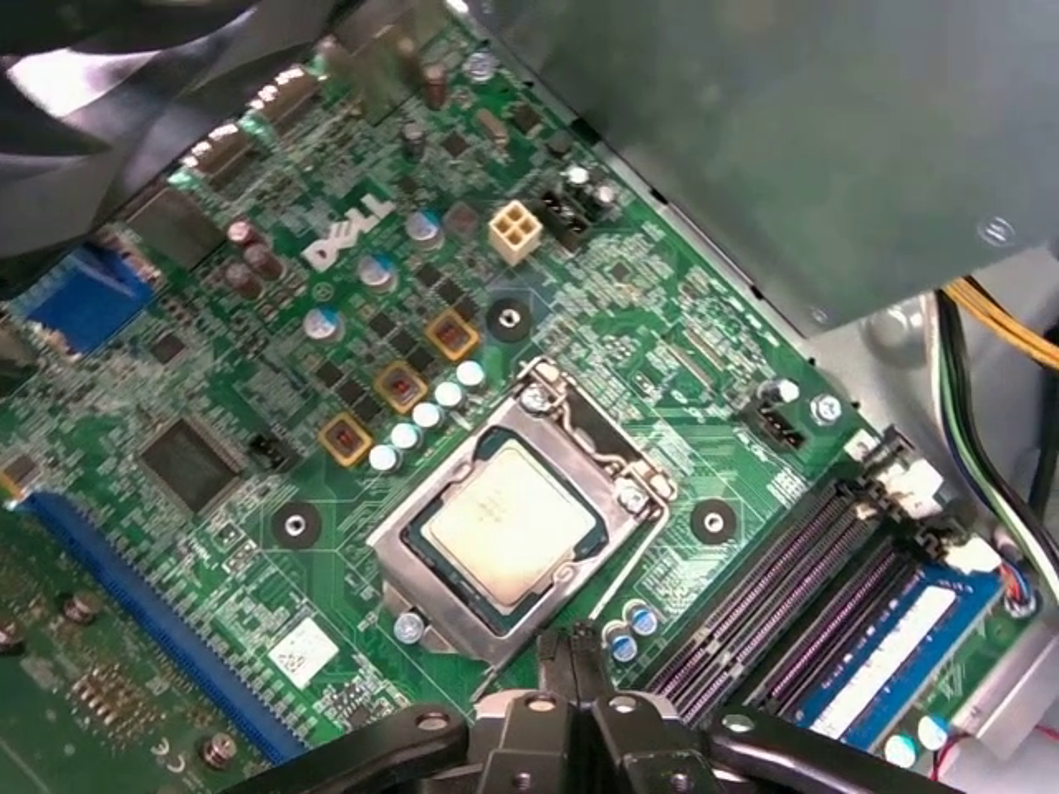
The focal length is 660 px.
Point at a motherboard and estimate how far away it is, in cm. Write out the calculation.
Location: (406, 396)
Edge pixels: (182, 661), (682, 235)
Apparent span = √((682 − 182)² + (661 − 235)²) = 657 px
Physical span ≈ 16.3 cm
Depth = focal length × physical span / apparent span = 660 × 16.3 / 657 = 16.4 cm
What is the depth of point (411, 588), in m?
0.160
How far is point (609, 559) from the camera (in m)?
0.166
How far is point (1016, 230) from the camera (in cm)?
11.0
